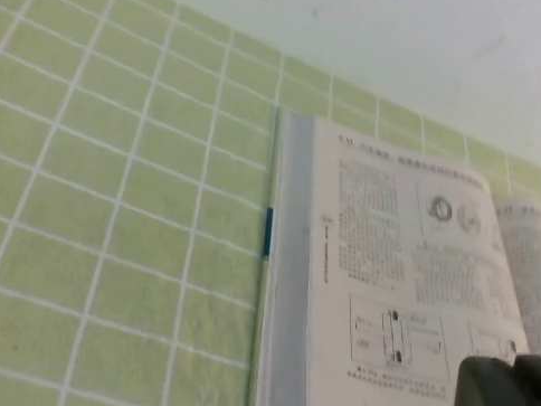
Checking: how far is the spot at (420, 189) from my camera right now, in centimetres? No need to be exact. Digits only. 52
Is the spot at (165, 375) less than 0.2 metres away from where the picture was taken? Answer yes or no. no
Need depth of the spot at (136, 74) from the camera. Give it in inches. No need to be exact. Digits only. 18
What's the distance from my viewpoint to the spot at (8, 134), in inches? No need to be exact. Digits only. 15
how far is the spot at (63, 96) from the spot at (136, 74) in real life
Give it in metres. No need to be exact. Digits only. 0.06
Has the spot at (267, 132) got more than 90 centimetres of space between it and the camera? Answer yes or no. no
